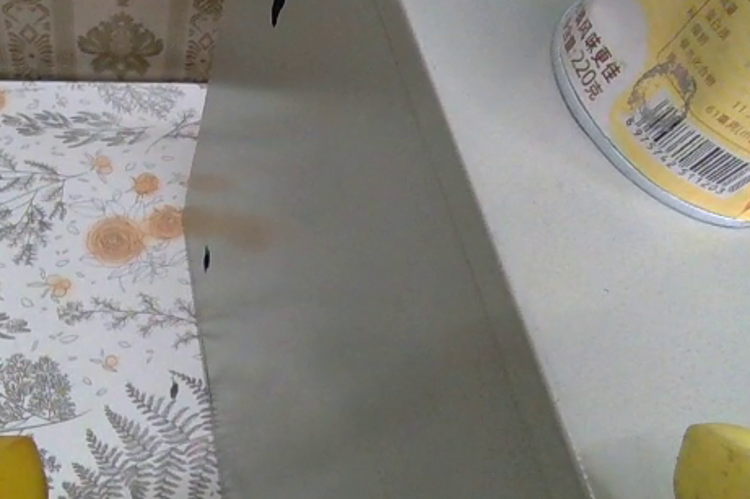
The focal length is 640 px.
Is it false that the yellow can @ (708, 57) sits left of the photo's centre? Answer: yes
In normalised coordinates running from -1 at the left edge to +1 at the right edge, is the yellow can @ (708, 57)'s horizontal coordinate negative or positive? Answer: positive
